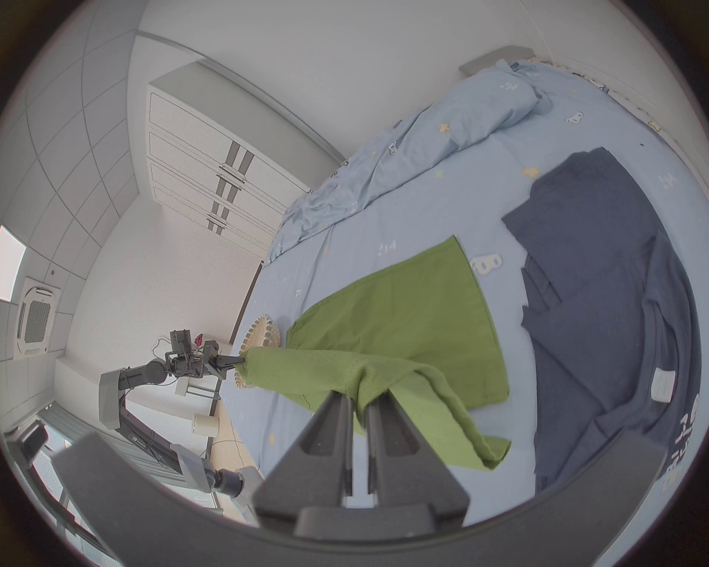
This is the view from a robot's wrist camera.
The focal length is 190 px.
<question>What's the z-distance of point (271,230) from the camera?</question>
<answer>I'd say 1868 mm.</answer>
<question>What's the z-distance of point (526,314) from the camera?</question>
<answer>I'd say 186 mm.</answer>
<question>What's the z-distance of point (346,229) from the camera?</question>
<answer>I'd say 640 mm.</answer>
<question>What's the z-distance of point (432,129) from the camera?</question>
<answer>I'd say 415 mm.</answer>
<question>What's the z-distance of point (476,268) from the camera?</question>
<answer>I'd say 264 mm.</answer>
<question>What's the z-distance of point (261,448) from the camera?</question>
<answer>I'd say 437 mm.</answer>
